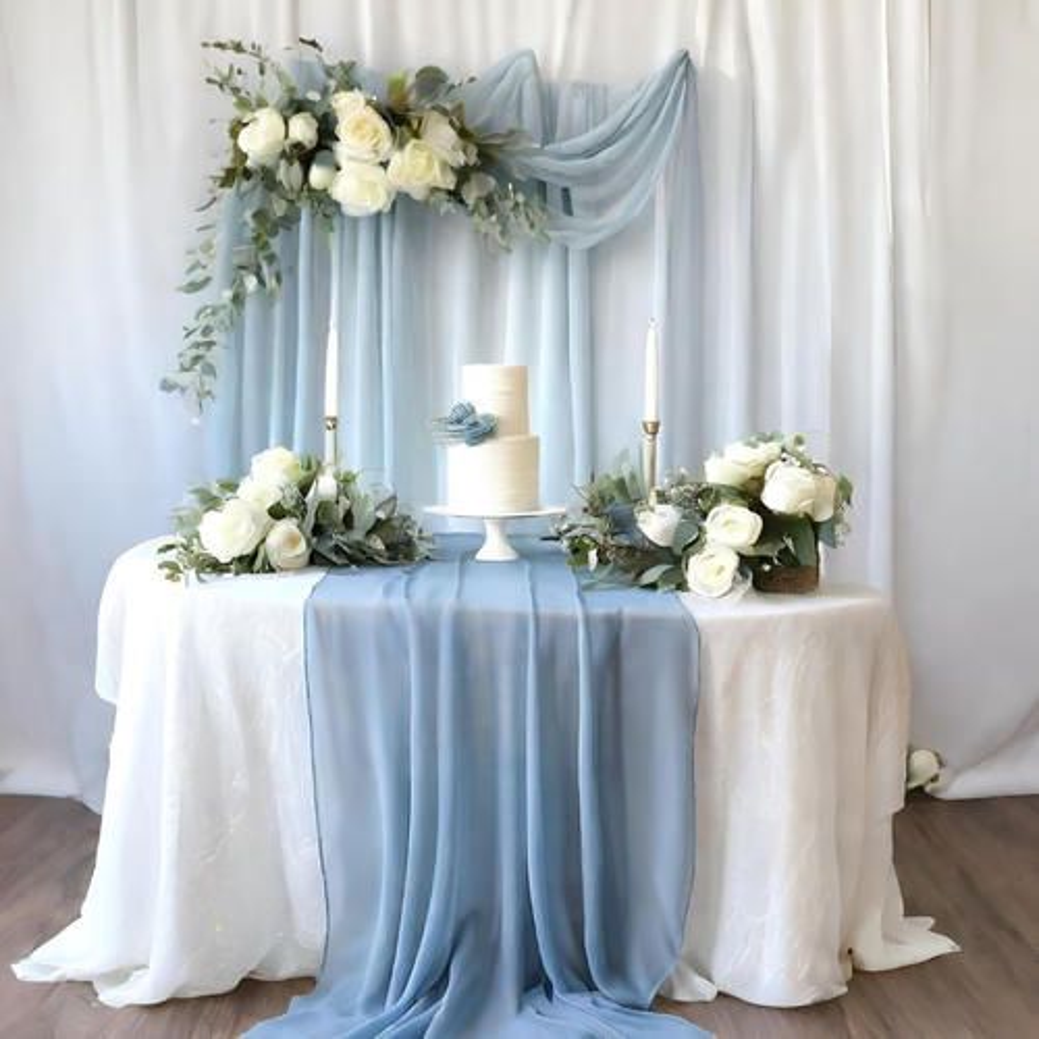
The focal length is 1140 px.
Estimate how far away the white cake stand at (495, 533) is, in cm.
218.9
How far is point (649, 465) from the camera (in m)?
2.111
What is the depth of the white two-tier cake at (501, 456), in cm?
207.8
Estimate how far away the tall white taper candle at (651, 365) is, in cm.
207.8
